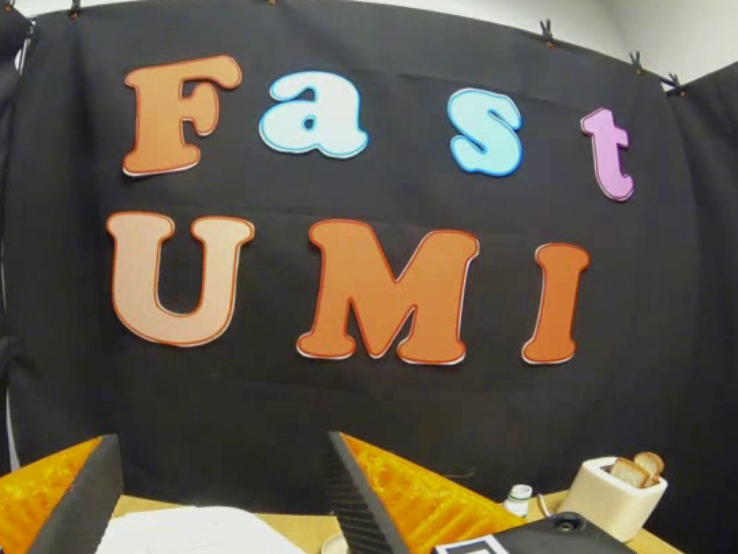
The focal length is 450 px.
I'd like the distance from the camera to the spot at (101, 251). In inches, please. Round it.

Estimated at 33 in.

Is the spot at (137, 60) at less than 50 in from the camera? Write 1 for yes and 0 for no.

1

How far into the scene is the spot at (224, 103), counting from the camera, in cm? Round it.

Its depth is about 88 cm.

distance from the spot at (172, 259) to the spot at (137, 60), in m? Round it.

Looks like 0.60 m.

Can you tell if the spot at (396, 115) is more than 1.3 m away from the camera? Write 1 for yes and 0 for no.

0

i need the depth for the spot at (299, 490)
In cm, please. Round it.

It's about 87 cm away.

